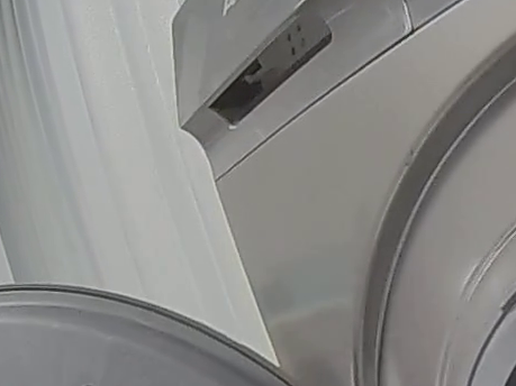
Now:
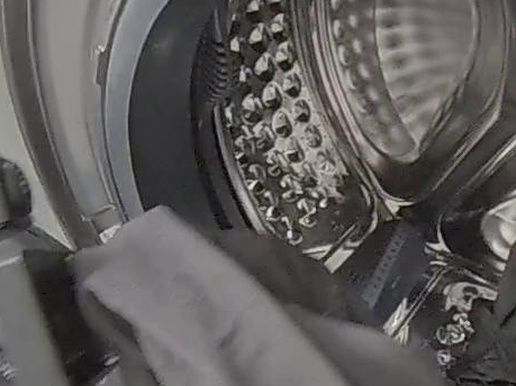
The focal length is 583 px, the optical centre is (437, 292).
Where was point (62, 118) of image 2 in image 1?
[410, 318]
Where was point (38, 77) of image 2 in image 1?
[397, 271]
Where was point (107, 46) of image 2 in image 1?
out of view
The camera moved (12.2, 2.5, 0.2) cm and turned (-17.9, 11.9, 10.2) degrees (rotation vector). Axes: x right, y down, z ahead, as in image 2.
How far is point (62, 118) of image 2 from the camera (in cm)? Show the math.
Match in image 1: (410, 318)
Lens distortion: too large to triangulate
Depth by eye ~ 27.1 cm
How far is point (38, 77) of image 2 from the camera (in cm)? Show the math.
Match in image 1: (397, 271)
Lens distortion: too large to triangulate
Depth by eye ~ 25.7 cm
